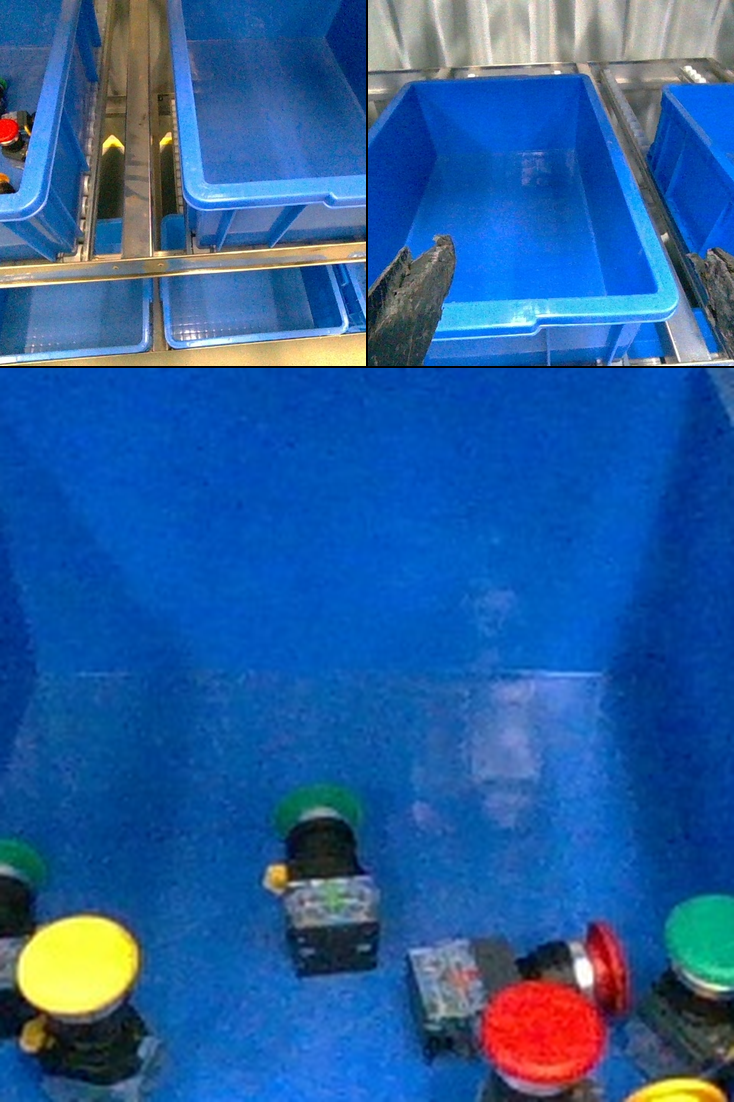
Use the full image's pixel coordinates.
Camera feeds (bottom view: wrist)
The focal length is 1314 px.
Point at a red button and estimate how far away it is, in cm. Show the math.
Location: (542, 1035)
Opposite edges: (499, 991), (585, 1078)
Apparent span = √((585 − 499)² + (1078 − 991)²) = 122 px
Physical span ≈ 4.0 cm
Depth = focal length × physical span / apparent span = 1314 × 4.0 / 122 = 43.1 cm
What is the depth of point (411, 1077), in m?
0.49
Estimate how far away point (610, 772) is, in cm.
63.5
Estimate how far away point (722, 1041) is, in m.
0.46
